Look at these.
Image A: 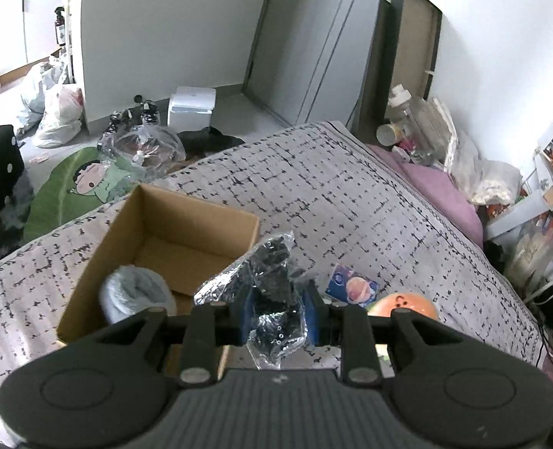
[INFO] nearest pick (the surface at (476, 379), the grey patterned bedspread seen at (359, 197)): surface at (476, 379)
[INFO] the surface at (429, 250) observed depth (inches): 18.7
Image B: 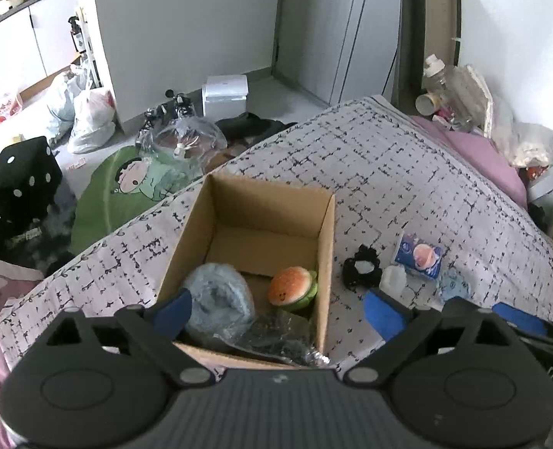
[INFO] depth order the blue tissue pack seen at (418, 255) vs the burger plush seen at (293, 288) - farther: blue tissue pack
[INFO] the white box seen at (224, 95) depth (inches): 46.1
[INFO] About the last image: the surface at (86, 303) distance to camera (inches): 12.2
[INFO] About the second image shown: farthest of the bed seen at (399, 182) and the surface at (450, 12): surface at (450, 12)
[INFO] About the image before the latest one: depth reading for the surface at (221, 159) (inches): 19.2
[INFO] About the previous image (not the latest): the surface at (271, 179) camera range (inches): 19.2
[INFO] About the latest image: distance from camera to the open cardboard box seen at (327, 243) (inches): 11.8
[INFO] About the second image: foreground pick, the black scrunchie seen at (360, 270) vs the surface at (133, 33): black scrunchie seen at (360, 270)
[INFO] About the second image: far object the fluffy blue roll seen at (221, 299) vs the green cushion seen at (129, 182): green cushion
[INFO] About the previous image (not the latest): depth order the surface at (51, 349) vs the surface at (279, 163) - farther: surface at (279, 163)
